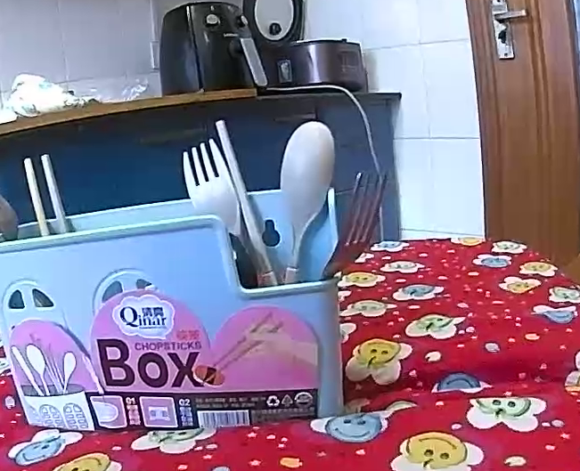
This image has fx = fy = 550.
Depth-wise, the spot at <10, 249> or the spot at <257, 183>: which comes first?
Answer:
spot at <10, 249>
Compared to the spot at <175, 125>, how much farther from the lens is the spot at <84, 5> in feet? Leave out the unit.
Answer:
1.1
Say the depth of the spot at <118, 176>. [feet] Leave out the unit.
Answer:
3.1
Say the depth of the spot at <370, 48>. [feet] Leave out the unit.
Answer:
5.5
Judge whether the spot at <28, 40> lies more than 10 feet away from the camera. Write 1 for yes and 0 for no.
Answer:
0
